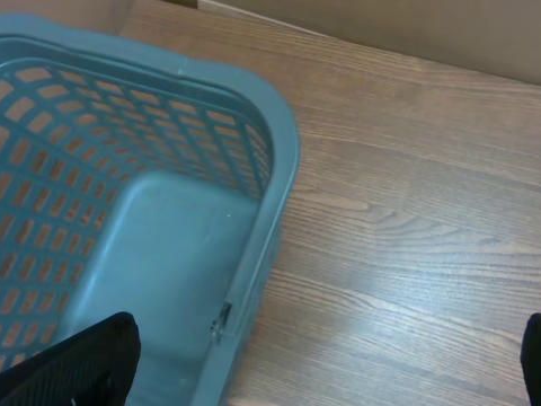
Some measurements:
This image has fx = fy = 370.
How far is the basket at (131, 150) displaced sideways from the gripper fingers?

23.6 centimeters left.

How far away along the pointing direction is the basket from the gripper fingertips?

35.6 centimeters.

